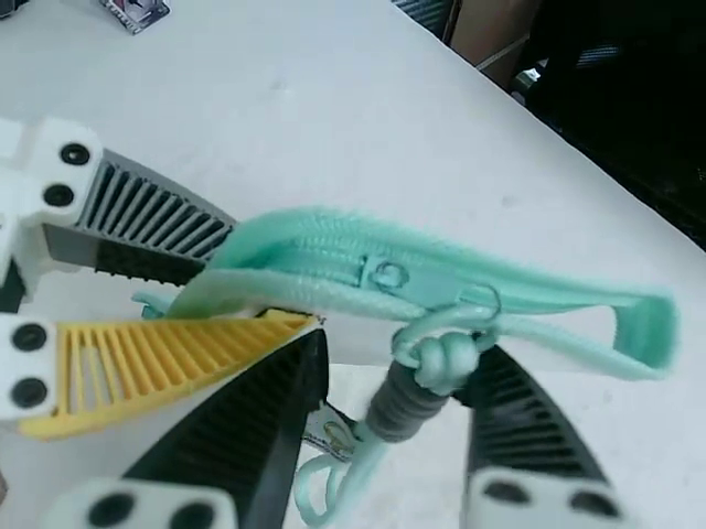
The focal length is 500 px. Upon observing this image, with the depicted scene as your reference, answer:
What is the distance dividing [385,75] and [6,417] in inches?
16.76

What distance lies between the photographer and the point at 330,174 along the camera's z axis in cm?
38.4

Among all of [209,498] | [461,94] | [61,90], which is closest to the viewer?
[209,498]

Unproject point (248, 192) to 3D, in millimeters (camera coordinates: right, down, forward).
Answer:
(-83, -53, 359)

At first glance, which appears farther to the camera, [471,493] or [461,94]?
[461,94]

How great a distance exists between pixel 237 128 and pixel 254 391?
32.2 centimetres

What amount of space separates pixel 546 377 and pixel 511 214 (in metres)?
0.135

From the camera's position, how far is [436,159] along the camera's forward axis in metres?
0.416

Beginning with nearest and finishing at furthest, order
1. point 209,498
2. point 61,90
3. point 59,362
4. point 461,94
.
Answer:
point 209,498 < point 59,362 < point 61,90 < point 461,94

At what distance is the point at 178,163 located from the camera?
1.178 ft

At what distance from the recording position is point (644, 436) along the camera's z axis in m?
0.325

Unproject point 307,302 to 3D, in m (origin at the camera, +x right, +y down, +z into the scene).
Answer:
(-0.012, 0.008, 0.106)

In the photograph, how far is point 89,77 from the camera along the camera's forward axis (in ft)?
1.253

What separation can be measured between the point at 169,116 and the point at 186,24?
11.1 centimetres

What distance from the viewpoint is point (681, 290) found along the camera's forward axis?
1.298 ft

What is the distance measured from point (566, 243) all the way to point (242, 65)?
307 mm

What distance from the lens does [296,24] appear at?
0.468 meters

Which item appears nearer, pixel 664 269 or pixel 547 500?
pixel 547 500

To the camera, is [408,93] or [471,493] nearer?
[471,493]

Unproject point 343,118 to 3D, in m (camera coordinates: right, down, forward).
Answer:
(-0.017, -0.123, 0.418)

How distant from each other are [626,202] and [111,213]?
43.1cm

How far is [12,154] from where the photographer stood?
0.344 feet

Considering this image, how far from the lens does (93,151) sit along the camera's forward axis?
11.3 cm
